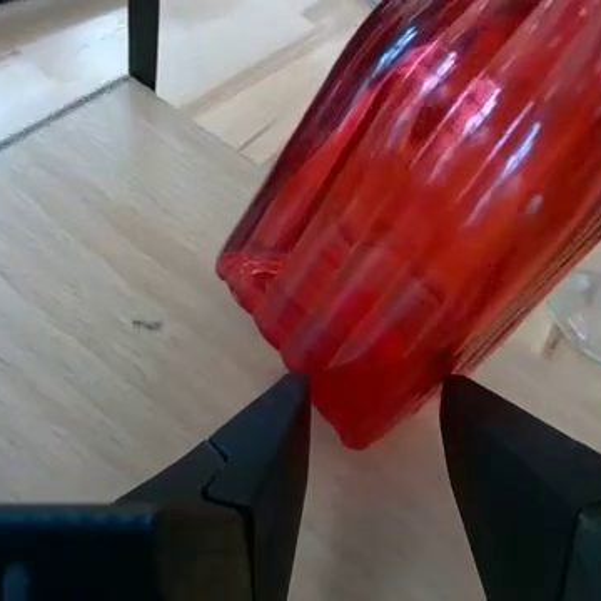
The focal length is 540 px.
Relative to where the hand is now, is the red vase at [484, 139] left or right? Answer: Right
